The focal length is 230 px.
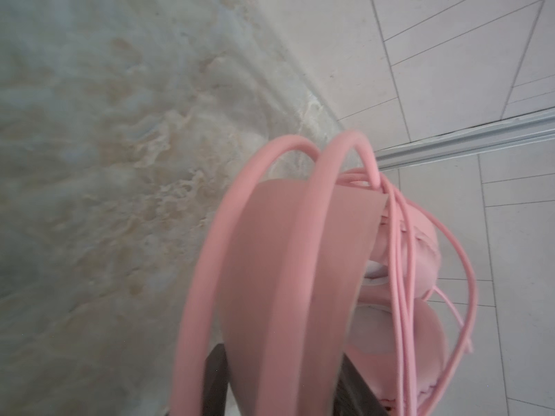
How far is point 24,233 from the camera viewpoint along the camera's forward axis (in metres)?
0.07

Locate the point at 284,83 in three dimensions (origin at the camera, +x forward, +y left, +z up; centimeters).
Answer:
(21.5, -0.6, 10.4)

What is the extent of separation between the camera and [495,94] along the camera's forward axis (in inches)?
13.11

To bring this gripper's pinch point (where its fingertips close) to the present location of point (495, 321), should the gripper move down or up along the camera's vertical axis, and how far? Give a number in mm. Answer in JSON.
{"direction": "down", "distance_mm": 111}

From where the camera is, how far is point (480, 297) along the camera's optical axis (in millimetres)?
370

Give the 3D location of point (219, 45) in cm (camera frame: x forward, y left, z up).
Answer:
(15.1, 3.7, 9.5)

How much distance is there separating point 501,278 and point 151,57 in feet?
1.67

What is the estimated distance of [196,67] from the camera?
13.5cm

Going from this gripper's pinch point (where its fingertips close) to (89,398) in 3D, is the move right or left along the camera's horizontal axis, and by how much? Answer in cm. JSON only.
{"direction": "left", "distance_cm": 6.4}

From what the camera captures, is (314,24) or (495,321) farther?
(495,321)

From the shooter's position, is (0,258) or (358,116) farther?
(358,116)

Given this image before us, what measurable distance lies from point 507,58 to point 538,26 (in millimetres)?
37

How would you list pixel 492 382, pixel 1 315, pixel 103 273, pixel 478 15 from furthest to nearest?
pixel 492 382 → pixel 478 15 → pixel 103 273 → pixel 1 315

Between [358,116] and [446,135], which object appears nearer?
[358,116]

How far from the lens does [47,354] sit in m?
0.07

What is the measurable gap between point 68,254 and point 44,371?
0.111ft

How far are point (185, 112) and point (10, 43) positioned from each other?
6.0cm

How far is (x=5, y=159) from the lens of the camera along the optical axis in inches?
2.75

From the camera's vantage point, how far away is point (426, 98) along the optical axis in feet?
1.11

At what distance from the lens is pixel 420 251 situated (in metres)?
0.13

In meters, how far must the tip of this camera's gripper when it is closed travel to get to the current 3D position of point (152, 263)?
0.06

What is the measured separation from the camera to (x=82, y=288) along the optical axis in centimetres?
8.0

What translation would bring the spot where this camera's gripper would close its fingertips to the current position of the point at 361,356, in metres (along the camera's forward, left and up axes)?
(0.028, -0.045, -0.018)

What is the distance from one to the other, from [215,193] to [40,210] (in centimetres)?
7.3

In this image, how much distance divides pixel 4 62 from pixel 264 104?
0.14 m

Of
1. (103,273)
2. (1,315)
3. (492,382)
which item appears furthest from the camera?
(492,382)

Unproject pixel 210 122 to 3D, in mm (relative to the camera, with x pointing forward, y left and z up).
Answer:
(137, 39, 46)
